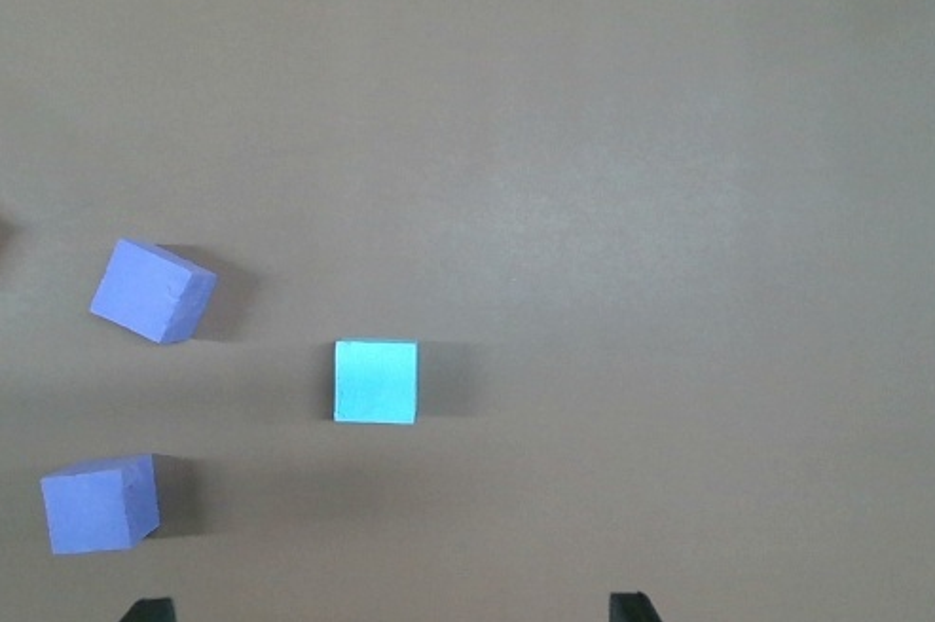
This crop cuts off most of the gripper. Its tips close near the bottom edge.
Q1. In image terms, is the light blue cube located at [378, 384] left of the end effector?
A1. Yes

Q2. Along the approach direction, how far is the light blue cube located at [378, 384] past the fingertips? Answer in a sentence.
A2. The forward distance from the fingertips along the gripper's pointing direction to the light blue cube located at [378, 384] is 372 mm.

